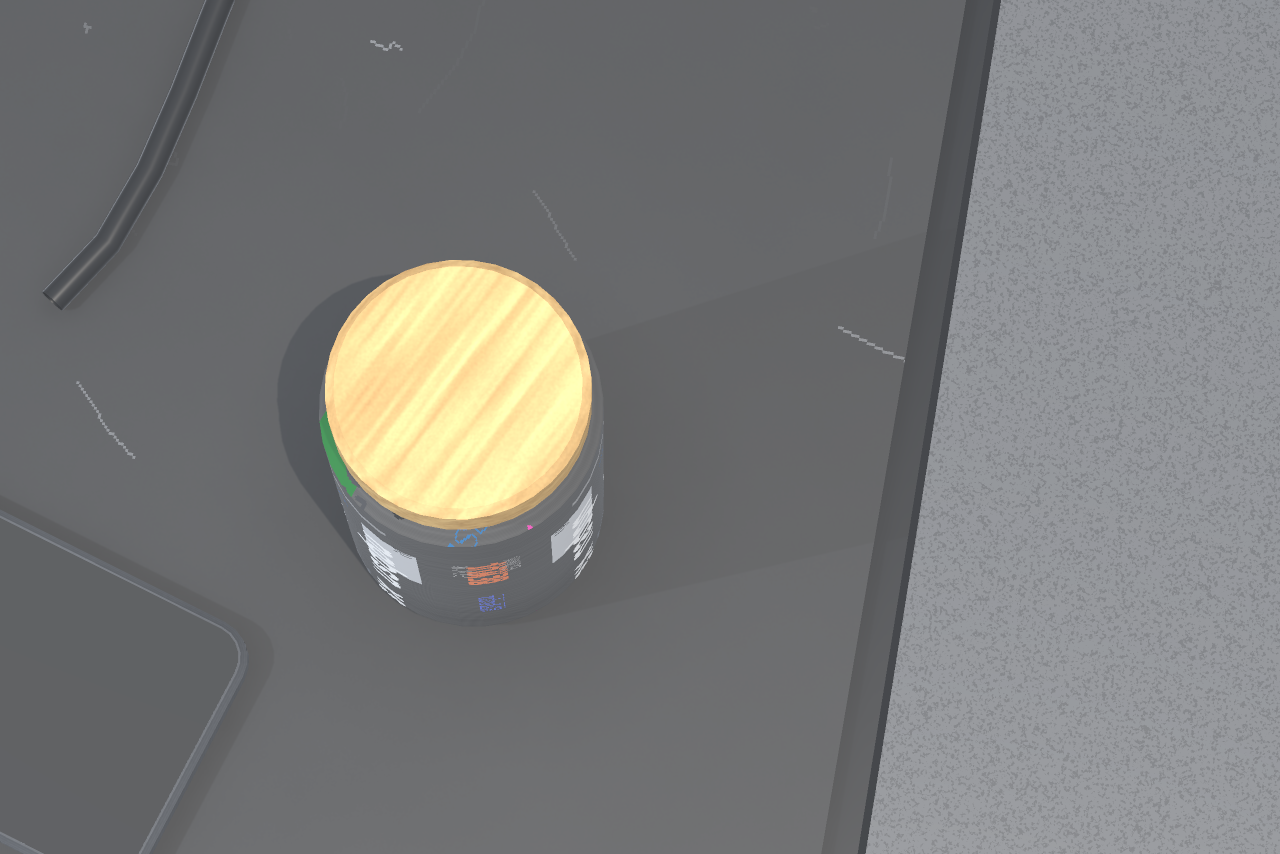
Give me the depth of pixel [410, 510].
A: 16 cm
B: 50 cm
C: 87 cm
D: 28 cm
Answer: C
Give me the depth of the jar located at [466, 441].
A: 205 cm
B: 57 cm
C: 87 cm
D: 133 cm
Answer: C
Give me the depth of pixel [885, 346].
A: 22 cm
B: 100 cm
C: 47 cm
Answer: B
